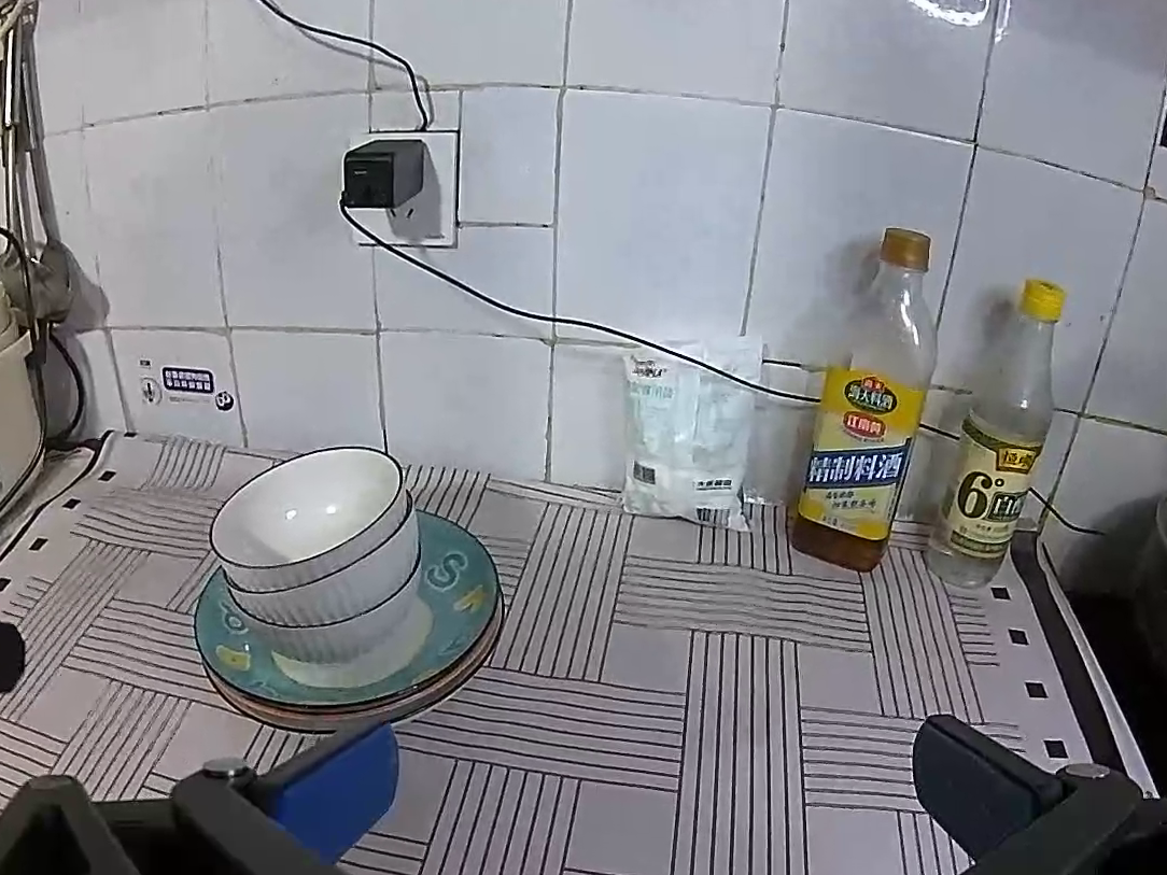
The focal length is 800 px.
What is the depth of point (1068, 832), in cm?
7.4
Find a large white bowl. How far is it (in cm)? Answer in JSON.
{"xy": [343, 640], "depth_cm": 42.3}
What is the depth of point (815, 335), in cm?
61.5
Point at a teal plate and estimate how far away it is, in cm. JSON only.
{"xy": [458, 577], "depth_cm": 53.1}
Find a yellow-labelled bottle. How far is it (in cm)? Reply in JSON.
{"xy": [870, 401], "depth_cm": 55.6}
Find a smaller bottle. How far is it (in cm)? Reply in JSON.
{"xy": [1008, 422], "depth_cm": 55.1}
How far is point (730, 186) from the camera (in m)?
0.551
